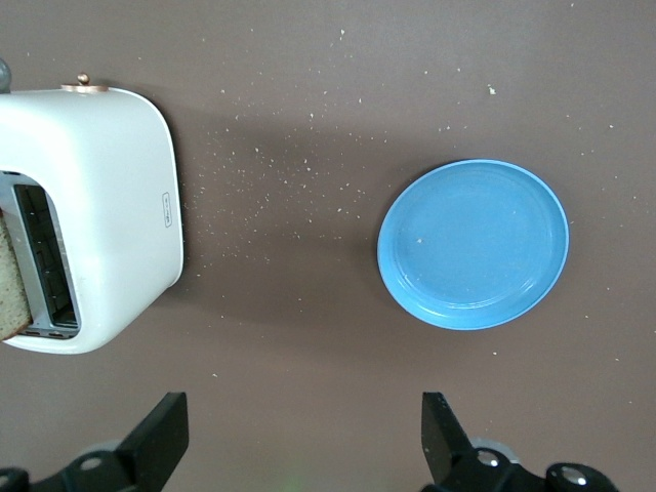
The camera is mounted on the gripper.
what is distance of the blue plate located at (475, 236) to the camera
Roughly 17.1 inches from the viewpoint.
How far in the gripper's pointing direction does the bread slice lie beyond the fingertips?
6.7 inches ahead.
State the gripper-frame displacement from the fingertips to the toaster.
About 7.0 inches left, 3.5 inches up and 5.9 inches forward.
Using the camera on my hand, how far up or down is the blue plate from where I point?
2.1 inches up in the tool frame.
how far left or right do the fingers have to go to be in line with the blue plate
Looks like 6.6 inches right.
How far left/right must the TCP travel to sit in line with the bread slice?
Close to 10.2 inches left.
